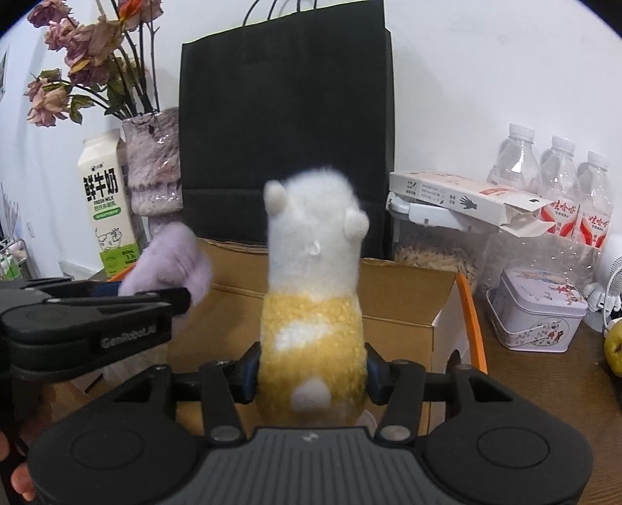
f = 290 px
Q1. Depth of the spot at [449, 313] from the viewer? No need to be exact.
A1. 24 cm.

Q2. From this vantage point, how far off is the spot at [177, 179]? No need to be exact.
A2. 34 cm.

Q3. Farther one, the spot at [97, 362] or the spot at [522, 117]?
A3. The spot at [522, 117].

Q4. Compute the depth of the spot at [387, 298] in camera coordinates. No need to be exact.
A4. 28 cm.

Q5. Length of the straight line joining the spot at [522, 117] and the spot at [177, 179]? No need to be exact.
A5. 45 cm.

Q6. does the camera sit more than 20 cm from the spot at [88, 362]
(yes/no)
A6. No.

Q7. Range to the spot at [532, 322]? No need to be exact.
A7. 22 cm.

